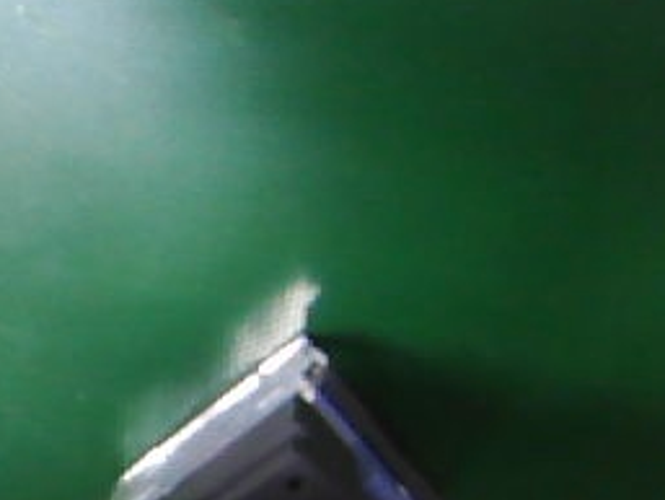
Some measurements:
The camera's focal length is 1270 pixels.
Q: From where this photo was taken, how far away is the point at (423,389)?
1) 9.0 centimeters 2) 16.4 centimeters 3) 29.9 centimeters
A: 2
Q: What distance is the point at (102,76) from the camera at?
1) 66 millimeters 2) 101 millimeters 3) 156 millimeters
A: 3
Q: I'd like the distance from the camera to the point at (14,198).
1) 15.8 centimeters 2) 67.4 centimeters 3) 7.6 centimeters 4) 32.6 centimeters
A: 1
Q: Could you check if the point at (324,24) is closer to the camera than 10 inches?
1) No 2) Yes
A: 2
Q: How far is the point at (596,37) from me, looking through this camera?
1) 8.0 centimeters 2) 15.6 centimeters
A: 2
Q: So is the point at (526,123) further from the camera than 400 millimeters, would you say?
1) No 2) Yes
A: 1
